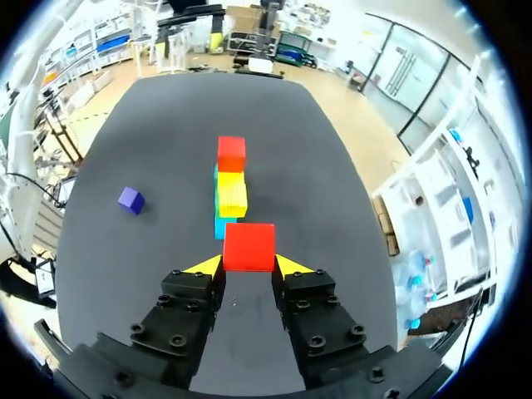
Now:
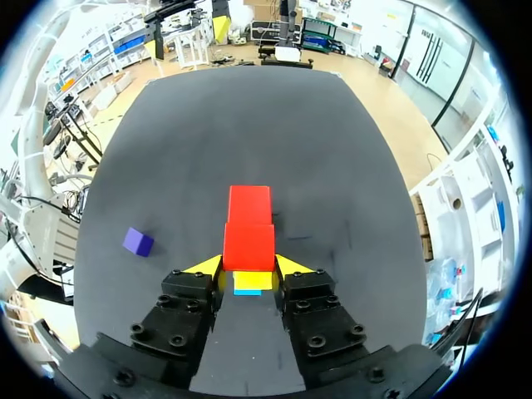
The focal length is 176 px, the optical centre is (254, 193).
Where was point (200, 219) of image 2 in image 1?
[183, 185]
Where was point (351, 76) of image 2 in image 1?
[320, 89]
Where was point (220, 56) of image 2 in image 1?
[196, 63]
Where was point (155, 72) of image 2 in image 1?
[133, 74]
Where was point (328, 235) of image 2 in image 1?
[287, 199]
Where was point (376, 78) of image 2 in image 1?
[345, 91]
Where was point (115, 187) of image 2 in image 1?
[107, 163]
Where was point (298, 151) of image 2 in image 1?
[262, 140]
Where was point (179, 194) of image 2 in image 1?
[166, 167]
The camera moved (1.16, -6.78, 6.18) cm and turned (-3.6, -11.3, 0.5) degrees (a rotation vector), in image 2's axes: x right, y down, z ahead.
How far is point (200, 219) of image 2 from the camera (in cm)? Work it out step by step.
Match in image 1: (183, 185)
Lens distortion: small
Without the rotation = (183, 185) rotated by (3.6, 11.3, -0.5) degrees = (221, 175)
Disparity in y = 175 - 219 = -44 px
Pixels from centre = 175 - 193 = -18 px
Depth = (focal length · move down - pixels from centre · move ahead) / disparity = (176 · (-6.78) - (-18) · 6.18) / (-44) = (-1193.28 - (-111.24)) / (-44) = -1082.04 / (-44) = 24.6 cm
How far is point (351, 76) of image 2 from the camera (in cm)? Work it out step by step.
Match in image 1: (320, 89)
Lens distortion: too large to triangulate
Depth ≈ 211.6 cm
